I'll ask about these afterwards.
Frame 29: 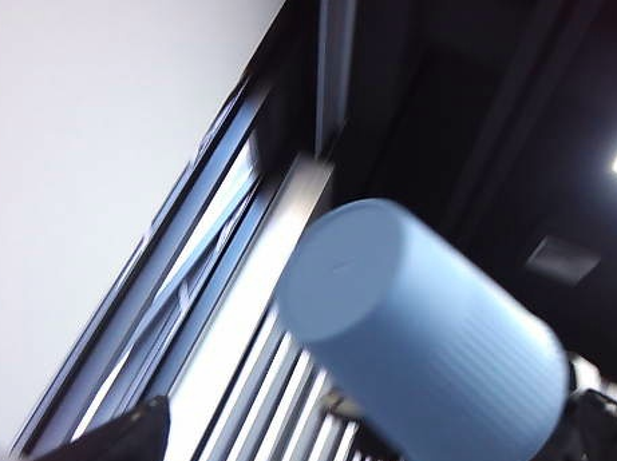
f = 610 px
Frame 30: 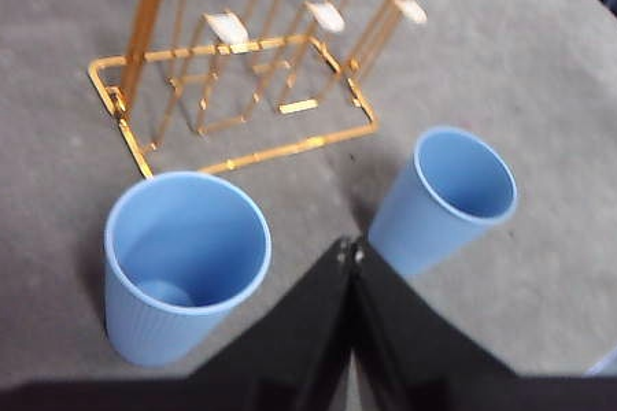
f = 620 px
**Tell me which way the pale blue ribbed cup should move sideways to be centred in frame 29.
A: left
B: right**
A: left

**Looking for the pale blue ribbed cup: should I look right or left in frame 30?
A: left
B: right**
A: left

